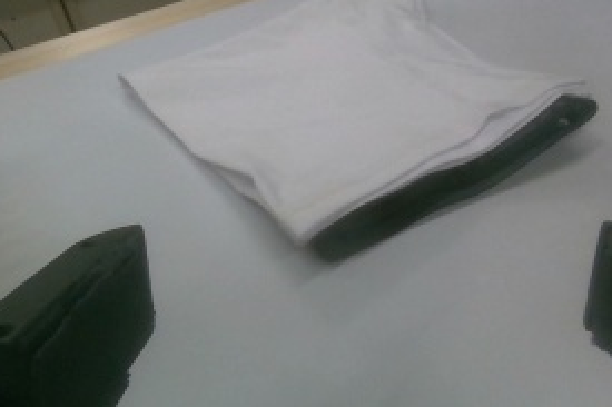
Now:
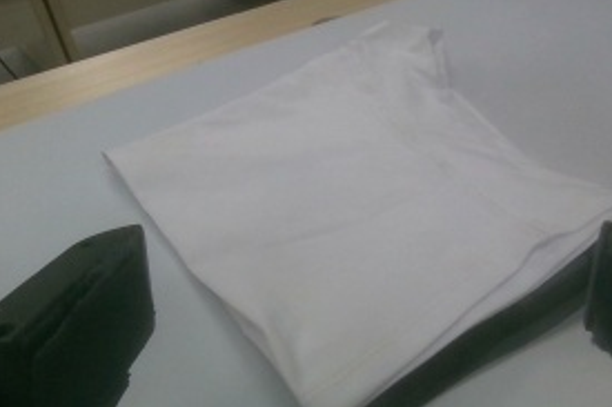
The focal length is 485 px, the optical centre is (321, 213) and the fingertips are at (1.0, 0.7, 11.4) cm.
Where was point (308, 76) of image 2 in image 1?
[298, 16]
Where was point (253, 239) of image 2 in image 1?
[247, 129]
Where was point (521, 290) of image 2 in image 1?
[478, 149]
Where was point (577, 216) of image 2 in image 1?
[527, 94]
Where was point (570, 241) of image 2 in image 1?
[521, 112]
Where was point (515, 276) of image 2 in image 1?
[472, 140]
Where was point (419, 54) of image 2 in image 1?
out of view
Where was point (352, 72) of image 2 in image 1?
[338, 10]
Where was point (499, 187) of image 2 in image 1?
[463, 84]
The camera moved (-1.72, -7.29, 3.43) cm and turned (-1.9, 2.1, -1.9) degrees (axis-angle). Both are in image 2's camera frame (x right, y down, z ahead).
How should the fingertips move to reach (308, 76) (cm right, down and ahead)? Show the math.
Match in image 1: (298, 16)
Lens distortion: small
Without the rotation = (298, 16) rotated by (1.9, -2.1, 1.9) degrees = (287, -4)
Shift in y = -4 - 76 = -80 px
Pixels from centre = -4 - 213 = -217 px
Depth = (focal length * move down - pixels from centre * move ahead) / shift = (485 * (-7.29) - (-217) * 3.43) / (-80) = (-3535.65 - (-744.31)) / (-80) = -2791.34 / (-80) = 34.9 cm
Right of the camera = (x - centre x) * depth / focal length = (308 - 321) * 34.9 / 485 = -0.9 cm
Down from the camera = (y - centre y) * depth / focal length = (76 - 213) * 34.9 / 485 = -9.9 cm
From the fingertips = (right, down, depth) - fingertips = (-0.9, -9.9, 34.9) - (1.0, 0.7, 11.4) = (-1.9, -10.6, 23.5) cm
Is that point where the fingertips would close? no
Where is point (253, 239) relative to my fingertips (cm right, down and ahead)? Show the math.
Match in image 1: (247, 129)
Lens distortion: small
Without the rotation = (247, 129) rotated by (1.9, -2.1, 1.9) degrees = (231, 109)
Shift in y = 109 - 239 = -130 px
Pixels from centre = 109 - 213 = -104 px
Depth = (focal length * move down - pixels from centre * move ahead) / shift = (485 * (-7.29) - (-104) * 3.43) / (-130) = (-3535.65 - (-356.72)) / (-130) = -3178.93 / (-130) = 24.5 cm
Right of the camera = (x - centre x) * depth / focal length = (253 - 321) * 24.5 / 485 = -3.4 cm
Down from the camera = (y - centre y) * depth / focal length = (239 - 213) * 24.5 / 485 = 1.3 cm
From the fingertips = (right, down, depth) - fingertips = (-3.4, 1.3, 24.5) - (1.0, 0.7, 11.4) = (-4.4, 0.6, 13.1) cm
Is that point where the fingertips would close? no
